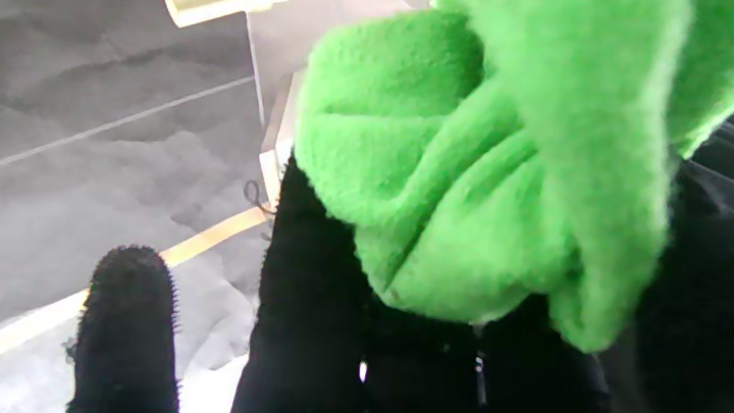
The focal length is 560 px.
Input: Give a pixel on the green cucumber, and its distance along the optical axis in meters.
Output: I don't see a green cucumber.
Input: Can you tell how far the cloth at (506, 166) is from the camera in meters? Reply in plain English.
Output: The cloth at (506, 166) has a depth from the camera of 0.077 meters.
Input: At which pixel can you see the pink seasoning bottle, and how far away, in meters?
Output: I can't see the pink seasoning bottle here.
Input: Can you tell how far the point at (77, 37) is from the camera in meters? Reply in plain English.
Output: Judging by eye, the point at (77, 37) is 0.423 meters from the camera.
